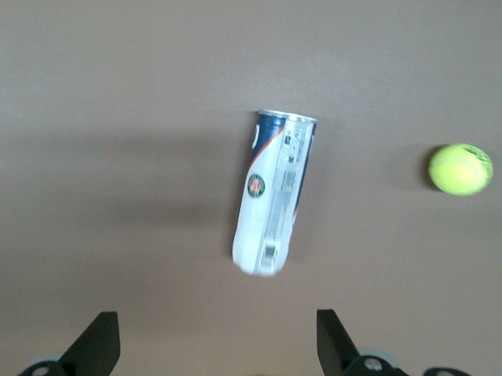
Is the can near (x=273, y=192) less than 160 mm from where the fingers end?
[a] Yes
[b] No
[b] No
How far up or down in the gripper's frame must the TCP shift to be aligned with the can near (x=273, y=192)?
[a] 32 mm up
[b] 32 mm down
[a] 32 mm up
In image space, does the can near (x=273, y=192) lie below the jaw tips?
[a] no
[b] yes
[a] no
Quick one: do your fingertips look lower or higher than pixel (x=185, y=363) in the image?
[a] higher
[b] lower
[a] higher
